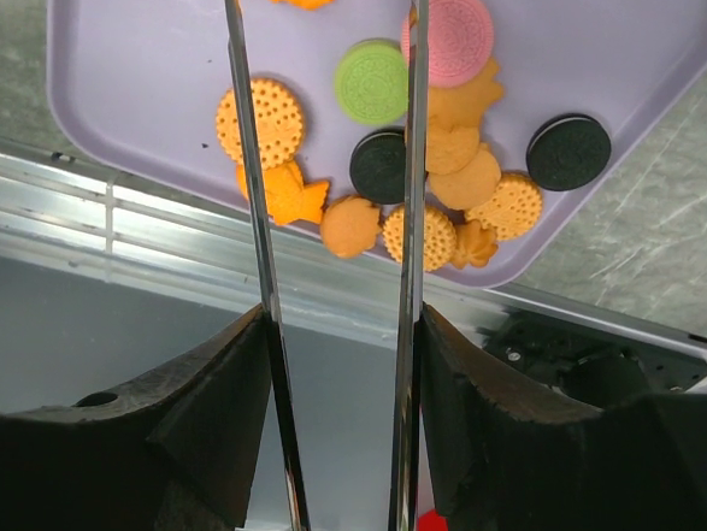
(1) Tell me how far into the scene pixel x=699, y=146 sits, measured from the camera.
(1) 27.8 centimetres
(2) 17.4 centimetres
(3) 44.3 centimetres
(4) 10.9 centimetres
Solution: 1
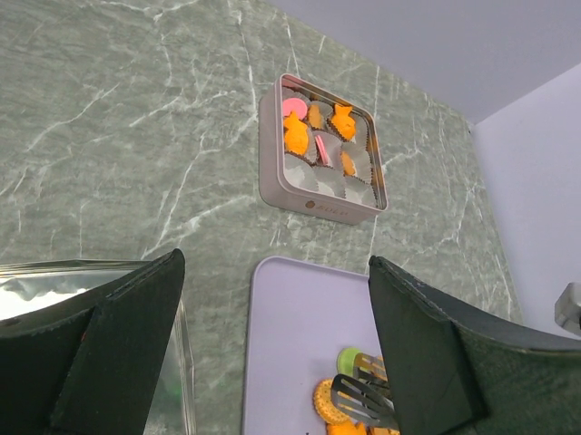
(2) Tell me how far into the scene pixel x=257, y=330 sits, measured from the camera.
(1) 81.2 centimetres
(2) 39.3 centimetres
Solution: 2
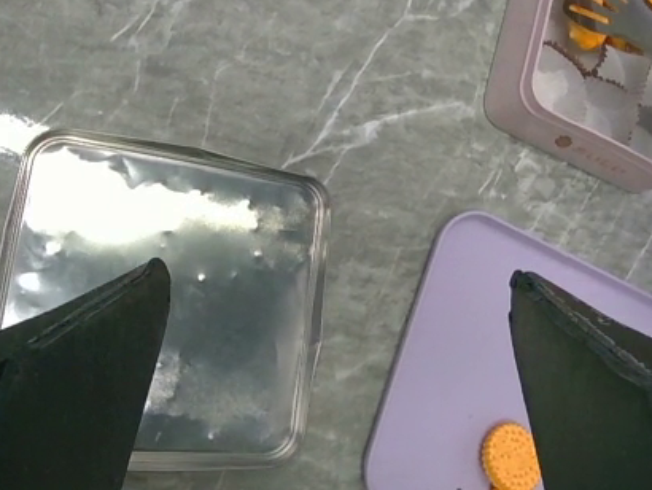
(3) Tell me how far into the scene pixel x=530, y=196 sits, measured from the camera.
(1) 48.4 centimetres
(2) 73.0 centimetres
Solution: 1
